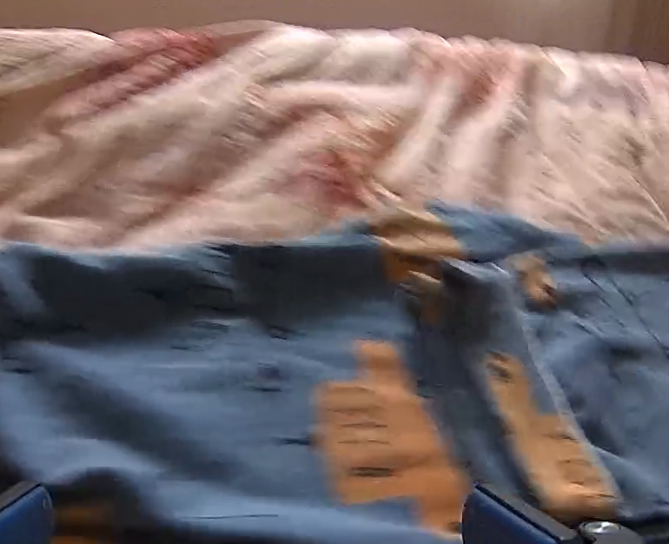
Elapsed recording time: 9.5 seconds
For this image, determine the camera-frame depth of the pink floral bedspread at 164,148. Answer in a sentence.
Its depth is about 370 mm.
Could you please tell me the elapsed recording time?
9.5 seconds
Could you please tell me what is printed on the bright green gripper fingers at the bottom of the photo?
The gripper fingers are blue, not green.
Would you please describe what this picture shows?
A blurry view of blue fabric with orange patches lying in front of a pale pink cloth with reddish markings, with parts of a blue gripper at the bottom edge.
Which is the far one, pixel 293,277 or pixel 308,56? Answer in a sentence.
The more distant is pixel 308,56.
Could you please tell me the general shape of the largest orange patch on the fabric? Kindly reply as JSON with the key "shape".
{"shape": "irregular and blocky, with a narrow part sticking up at the top"}
